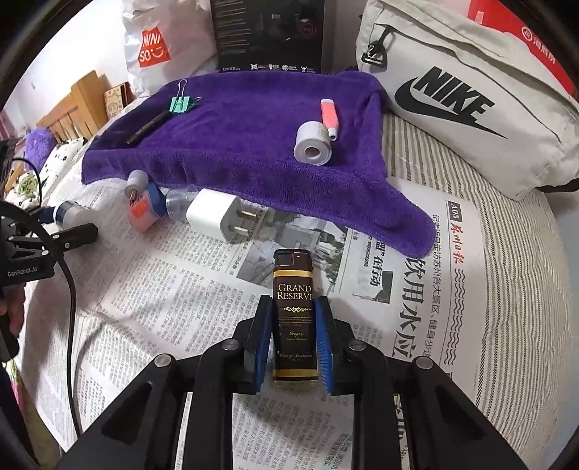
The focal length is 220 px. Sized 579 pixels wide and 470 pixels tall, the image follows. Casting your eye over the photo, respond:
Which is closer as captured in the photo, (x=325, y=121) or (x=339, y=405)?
(x=339, y=405)

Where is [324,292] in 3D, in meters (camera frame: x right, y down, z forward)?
(0.018, 0.028, 0.132)

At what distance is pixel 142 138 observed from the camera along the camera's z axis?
0.221 meters

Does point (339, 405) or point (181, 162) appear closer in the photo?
point (339, 405)

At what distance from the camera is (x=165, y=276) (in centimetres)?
13.6

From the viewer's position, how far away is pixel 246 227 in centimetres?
15.6

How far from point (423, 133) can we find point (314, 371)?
294 millimetres

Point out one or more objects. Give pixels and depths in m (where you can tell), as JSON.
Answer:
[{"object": "towel", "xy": [246, 145], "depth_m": 0.197}, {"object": "white charger", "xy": [217, 215], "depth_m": 0.131}, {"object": "tape roll", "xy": [313, 143], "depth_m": 0.159}, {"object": "Nike bag", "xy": [470, 98]}]

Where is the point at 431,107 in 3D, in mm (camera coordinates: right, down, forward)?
(163, -164, 189)

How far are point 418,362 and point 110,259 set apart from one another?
219 millimetres

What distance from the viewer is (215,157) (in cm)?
14.1

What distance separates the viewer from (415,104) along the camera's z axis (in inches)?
7.94

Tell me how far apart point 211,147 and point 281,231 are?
0.124m

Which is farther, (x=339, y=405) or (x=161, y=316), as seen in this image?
(x=161, y=316)

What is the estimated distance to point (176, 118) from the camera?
0.243 metres

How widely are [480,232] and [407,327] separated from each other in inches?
4.42

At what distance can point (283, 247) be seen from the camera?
14.8 cm

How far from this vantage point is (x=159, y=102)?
24.9 centimetres
